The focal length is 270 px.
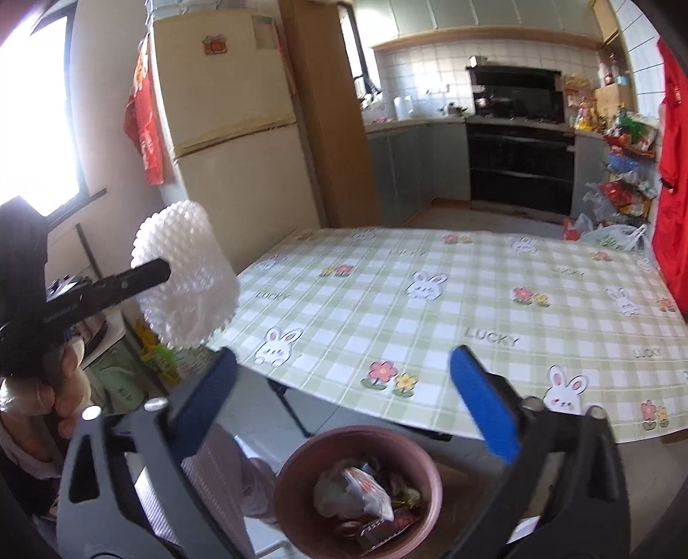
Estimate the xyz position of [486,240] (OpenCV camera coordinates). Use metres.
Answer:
(0.380, -0.094, 0.632)

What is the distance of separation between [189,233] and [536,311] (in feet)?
1.719

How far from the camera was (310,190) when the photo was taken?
1002 mm

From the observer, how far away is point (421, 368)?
1.178 feet

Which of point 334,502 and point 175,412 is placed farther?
point 334,502

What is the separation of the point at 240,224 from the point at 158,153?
0.401m

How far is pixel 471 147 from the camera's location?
1.786m

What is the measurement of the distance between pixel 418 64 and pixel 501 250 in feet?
8.459

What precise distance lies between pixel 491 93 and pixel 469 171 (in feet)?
2.792

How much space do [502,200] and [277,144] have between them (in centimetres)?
187.1

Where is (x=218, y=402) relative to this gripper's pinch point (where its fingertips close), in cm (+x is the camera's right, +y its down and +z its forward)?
(-5.3, 1.5, -3.9)

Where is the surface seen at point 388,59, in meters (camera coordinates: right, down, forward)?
(0.475, -2.345, 2.135)

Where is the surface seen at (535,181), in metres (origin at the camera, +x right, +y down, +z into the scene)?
(1.497, -0.738, 1.589)

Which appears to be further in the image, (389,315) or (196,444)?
(389,315)

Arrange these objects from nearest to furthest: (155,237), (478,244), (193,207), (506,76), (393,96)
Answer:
1. (155,237)
2. (193,207)
3. (478,244)
4. (506,76)
5. (393,96)

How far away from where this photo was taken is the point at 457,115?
6.611ft

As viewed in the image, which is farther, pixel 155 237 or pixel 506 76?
pixel 506 76

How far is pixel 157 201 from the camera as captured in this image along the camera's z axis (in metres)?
1.041

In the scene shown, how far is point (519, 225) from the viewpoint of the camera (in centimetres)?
170.2

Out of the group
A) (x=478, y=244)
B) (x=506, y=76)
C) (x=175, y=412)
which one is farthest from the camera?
(x=506, y=76)

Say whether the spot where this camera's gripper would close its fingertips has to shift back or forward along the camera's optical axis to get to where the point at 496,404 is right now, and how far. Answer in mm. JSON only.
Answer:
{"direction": "back", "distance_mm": 55}

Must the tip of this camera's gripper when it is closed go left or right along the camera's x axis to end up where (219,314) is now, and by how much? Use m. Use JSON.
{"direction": "left", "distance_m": 0.089}

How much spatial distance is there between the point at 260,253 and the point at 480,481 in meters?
1.019

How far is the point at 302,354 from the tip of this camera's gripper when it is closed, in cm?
32.7

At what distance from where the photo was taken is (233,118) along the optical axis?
67.3 cm

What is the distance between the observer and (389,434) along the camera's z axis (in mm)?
382

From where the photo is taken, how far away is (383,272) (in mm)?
598
